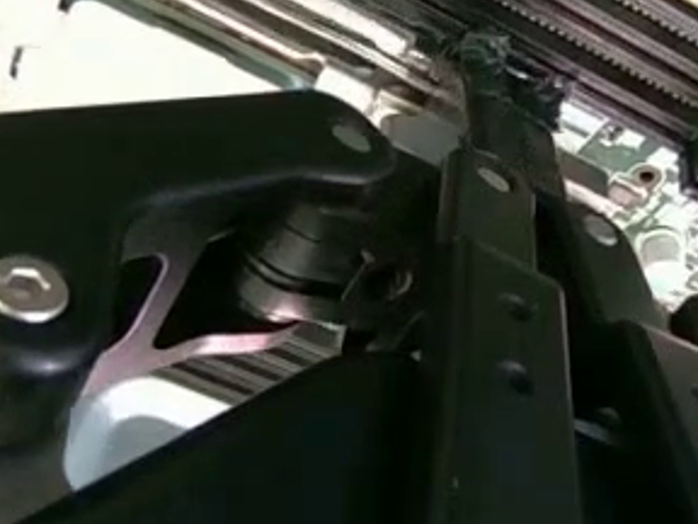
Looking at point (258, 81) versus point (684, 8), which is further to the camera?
point (258, 81)

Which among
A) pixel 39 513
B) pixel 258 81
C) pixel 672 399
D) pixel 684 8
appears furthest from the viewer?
pixel 258 81

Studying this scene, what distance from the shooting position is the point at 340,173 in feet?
0.345

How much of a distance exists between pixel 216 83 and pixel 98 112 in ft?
0.215

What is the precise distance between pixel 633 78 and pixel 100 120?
0.292ft

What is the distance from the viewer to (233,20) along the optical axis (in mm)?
150

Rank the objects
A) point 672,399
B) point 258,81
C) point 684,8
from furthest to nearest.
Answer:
point 258,81 > point 684,8 > point 672,399

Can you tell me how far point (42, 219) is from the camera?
0.264ft

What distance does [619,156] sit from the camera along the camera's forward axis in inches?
6.43

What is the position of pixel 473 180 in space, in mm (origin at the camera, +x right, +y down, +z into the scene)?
(15, -10, 115)

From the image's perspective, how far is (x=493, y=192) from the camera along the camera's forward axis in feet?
0.372

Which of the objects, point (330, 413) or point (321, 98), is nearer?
point (330, 413)

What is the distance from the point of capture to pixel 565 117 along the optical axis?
0.520ft

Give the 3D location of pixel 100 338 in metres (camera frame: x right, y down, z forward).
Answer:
(-0.019, 0.006, 0.075)

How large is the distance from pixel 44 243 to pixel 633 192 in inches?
4.60

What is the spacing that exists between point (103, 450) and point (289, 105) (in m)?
0.145

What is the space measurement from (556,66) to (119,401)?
142 mm

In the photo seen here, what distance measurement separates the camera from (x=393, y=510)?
7.3cm

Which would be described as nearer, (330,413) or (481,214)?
(330,413)

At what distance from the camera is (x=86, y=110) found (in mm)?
95

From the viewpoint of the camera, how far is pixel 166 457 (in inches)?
2.79

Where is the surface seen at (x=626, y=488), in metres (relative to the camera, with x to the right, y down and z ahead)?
(0.025, 0.020, 0.086)

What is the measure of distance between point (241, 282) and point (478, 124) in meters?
0.046
